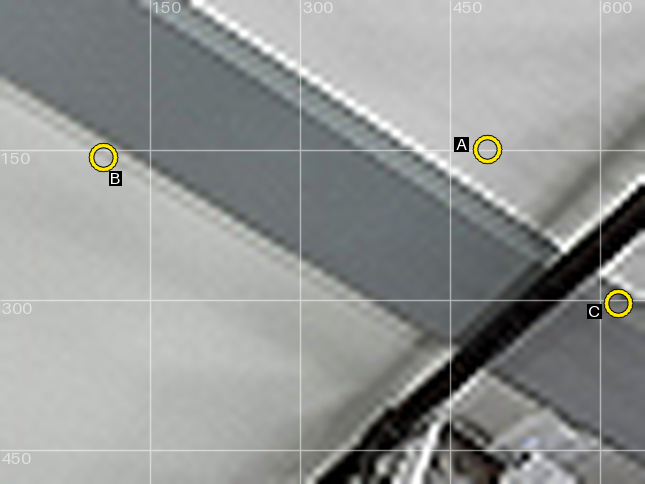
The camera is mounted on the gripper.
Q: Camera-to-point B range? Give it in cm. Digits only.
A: 64.0
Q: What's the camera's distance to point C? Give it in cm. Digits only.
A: 57.3
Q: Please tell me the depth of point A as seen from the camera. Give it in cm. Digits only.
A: 53.6
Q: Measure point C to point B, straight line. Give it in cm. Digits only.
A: 47.3
